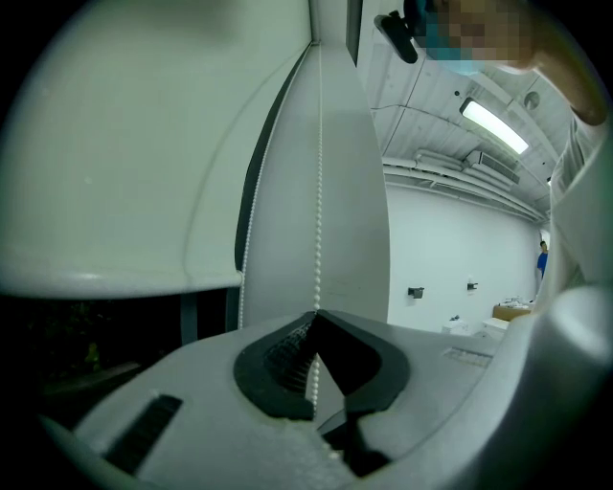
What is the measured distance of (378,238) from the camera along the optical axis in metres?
0.207

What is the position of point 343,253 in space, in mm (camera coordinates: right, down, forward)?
(50, 14, 209)

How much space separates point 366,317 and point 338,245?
0.373 ft

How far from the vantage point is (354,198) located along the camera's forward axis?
0.727 ft

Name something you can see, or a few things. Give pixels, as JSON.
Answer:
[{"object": "white plastic bead chain", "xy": [319, 192]}]

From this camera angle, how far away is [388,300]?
0.621 ft

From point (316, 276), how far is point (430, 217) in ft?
7.374

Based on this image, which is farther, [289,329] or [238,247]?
[238,247]

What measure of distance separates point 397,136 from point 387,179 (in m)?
0.557

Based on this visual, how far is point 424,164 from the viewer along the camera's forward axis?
1309mm

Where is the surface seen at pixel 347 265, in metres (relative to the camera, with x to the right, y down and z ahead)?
(0.055, 0.032, 0.205)

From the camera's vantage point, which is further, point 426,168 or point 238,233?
point 426,168

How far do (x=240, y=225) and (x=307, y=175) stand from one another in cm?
14.0

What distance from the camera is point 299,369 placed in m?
0.078

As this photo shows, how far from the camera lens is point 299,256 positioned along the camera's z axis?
0.706 feet

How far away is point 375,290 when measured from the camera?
19.4 cm

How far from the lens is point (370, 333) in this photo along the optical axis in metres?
0.068

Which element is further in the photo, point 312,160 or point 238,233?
point 312,160
